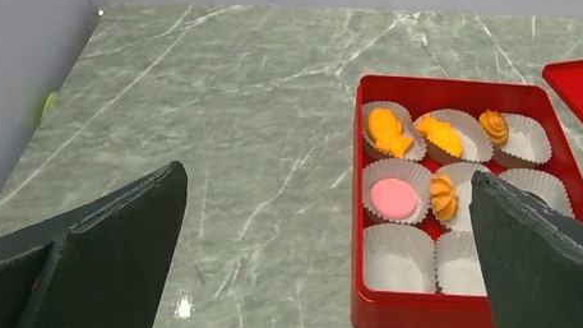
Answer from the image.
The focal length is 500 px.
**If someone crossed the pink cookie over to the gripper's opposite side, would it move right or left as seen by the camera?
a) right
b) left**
b

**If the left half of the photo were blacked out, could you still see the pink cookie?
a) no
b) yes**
b

